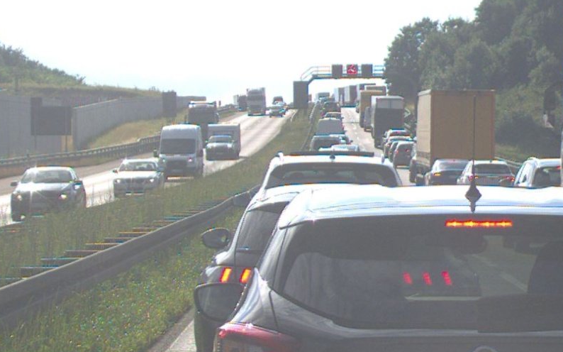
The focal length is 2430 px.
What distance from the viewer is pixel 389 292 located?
673cm

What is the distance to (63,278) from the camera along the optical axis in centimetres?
1953

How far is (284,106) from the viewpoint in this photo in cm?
691

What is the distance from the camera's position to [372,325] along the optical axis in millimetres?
6731
